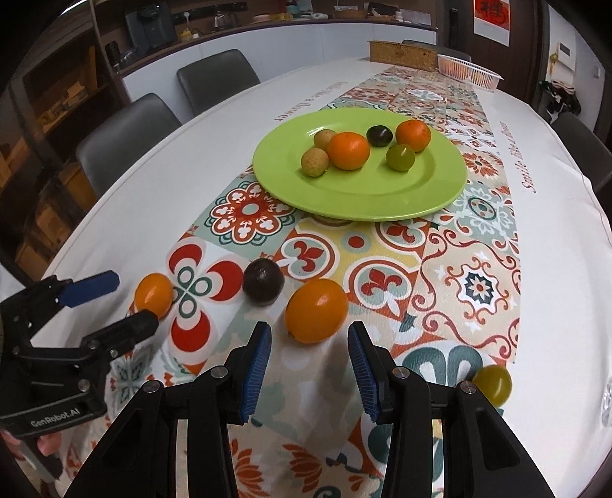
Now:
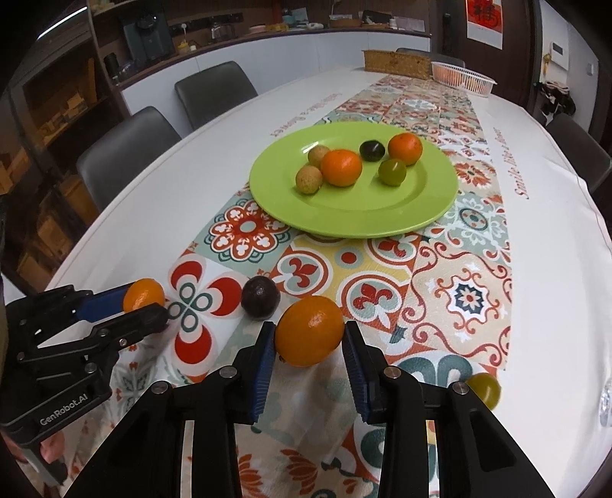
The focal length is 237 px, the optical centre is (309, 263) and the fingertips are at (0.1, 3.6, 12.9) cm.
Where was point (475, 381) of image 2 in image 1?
[486, 374]
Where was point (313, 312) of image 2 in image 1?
[318, 298]
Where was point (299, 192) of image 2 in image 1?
[305, 174]
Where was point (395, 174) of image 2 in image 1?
[403, 160]
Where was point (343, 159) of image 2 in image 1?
[350, 142]
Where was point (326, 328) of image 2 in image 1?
[332, 314]
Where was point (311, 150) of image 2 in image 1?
[317, 133]
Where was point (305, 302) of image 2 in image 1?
[311, 287]
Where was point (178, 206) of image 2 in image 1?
[178, 190]
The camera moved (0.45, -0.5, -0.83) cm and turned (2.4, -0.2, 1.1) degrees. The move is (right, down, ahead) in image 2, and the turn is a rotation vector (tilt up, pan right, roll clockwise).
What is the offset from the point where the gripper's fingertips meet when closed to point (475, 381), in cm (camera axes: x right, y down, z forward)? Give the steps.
Match in image 1: (486, 374)
Lens distortion: too large to triangulate
Depth by eye ≈ 9.7 cm
Right of the camera ≈ 9.4 cm
Down from the camera ≈ 6.7 cm
From the fingertips = (right, down, depth) − fingertips = (9.4, 6.7, 9.7) − (0.1, 3.6, 12.9) = (9.3, 3.1, -3.2) cm
Between the fingers? no
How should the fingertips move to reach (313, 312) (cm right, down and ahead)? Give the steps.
Match in image 1: (318, 298)
Lens distortion: small
With the camera's turn undone = (318, 298) rotated by (-2.4, 0.2, -1.1) degrees = (320, 308)
Shift in x = 320 − 313 = 7 px, too small to triangulate
Depth by eye ≈ 11.1 cm
Right of the camera = (x − centre x) × depth ÷ focal length = (313 − 309) × 11.1 ÷ 237 = 0.2 cm
Down from the camera = (y − centre y) × depth ÷ focal length = (312 − 263) × 11.1 ÷ 237 = 2.3 cm
From the fingertips = (right, down, depth) − fingertips = (0.2, 2.3, 11.1) − (0.1, 3.6, 12.9) = (0.1, -1.3, -1.8) cm
Between the fingers? maybe
